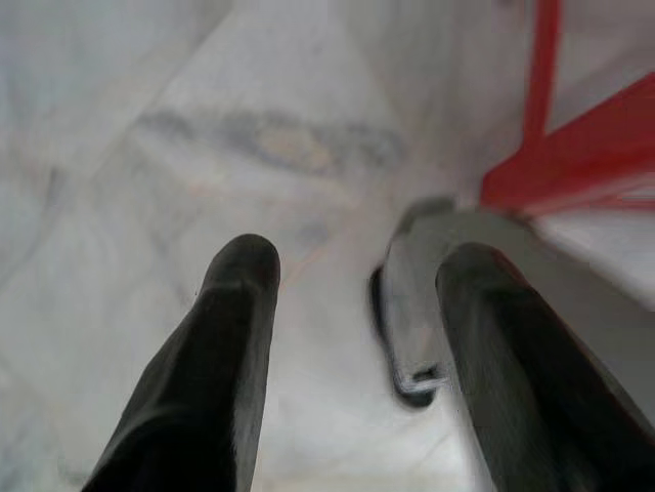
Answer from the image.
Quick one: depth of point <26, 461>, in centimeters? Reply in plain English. From the lens, point <26, 461> is about 62 centimeters away.
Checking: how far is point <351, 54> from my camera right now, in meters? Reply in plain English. Looking through the camera, point <351, 54> is about 0.57 meters away.
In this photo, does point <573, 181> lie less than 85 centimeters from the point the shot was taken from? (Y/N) Y
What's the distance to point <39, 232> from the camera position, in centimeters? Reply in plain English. Point <39, 232> sits 61 centimeters from the camera.
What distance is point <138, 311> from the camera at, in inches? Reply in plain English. The distance from the camera to point <138, 311> is 24 inches.
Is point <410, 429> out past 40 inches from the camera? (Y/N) N
